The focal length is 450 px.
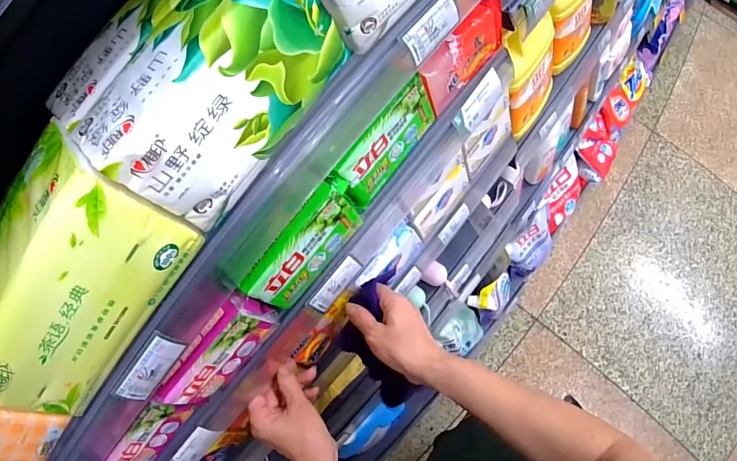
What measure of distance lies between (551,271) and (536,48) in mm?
937

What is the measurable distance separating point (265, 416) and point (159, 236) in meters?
0.26

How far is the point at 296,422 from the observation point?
0.40 meters

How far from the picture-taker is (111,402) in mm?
271

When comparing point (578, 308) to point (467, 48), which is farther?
point (578, 308)

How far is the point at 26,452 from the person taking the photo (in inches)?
8.61

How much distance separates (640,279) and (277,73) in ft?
4.62

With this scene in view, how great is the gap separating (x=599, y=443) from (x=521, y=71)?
44.8 cm

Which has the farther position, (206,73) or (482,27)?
(482,27)

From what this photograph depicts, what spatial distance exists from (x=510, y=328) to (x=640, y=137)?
0.87 meters

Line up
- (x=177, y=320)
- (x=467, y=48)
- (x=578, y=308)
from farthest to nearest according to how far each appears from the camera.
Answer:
(x=578, y=308), (x=467, y=48), (x=177, y=320)

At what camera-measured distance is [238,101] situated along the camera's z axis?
0.734 feet

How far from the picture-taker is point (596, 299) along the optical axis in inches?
50.14

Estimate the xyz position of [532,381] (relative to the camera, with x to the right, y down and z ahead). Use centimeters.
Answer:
(51.3, 44.6, 124.6)

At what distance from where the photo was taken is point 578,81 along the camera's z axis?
76.1cm

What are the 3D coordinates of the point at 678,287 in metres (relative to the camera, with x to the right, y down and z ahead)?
(1.035, 0.156, 1.202)

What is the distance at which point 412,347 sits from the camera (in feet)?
1.35

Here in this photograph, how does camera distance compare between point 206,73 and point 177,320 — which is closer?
point 206,73

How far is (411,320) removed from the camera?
0.43 metres

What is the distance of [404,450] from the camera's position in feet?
4.15

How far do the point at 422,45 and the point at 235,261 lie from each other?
0.668 feet

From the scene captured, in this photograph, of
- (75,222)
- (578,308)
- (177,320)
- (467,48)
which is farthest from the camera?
(578,308)

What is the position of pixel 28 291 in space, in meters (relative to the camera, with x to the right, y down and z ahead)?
(-0.173, 0.028, 0.178)
